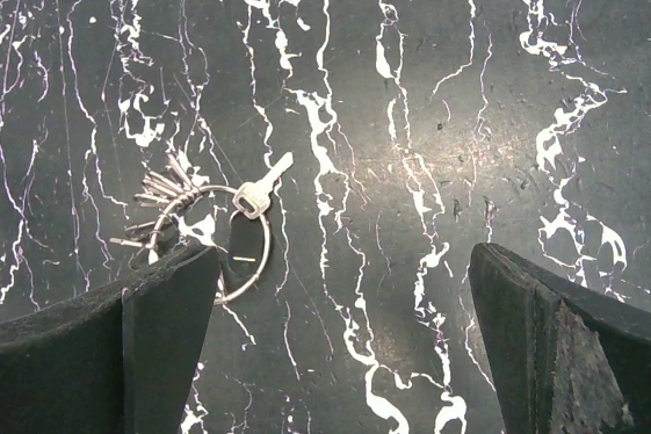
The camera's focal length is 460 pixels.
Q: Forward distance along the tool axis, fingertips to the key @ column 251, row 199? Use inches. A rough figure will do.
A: 5 in
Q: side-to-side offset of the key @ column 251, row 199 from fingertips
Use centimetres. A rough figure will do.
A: left by 6 cm
